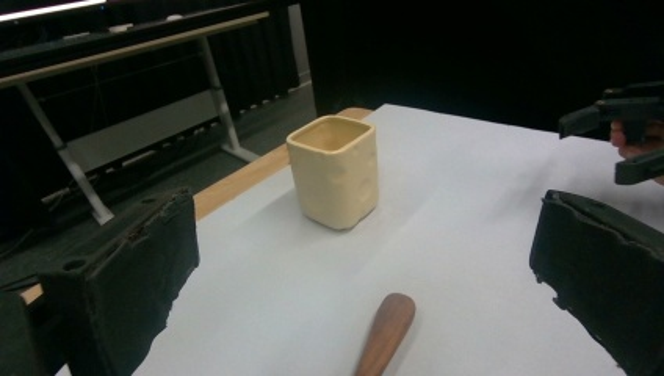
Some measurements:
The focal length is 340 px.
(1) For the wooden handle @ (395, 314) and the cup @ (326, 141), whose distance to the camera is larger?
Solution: The cup is further away.
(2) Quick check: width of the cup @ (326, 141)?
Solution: Something like 9.7 cm.
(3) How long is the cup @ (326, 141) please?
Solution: I'd guess 13.7 cm.
